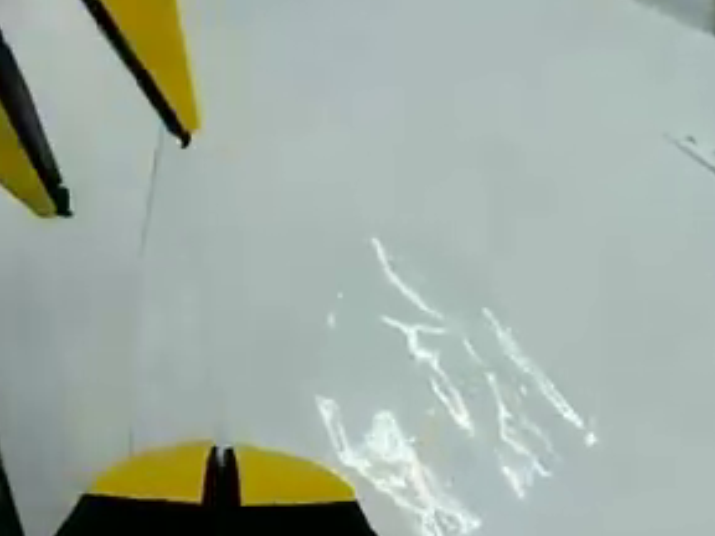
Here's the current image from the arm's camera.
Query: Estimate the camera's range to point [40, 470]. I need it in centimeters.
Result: 18.8
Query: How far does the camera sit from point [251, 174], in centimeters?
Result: 35.6
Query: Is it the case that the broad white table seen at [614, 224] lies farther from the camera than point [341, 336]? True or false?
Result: True
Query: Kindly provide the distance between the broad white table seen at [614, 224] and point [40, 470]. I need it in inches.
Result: 15.1
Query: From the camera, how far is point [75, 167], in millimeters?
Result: 346
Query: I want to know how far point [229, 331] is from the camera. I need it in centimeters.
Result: 26.1
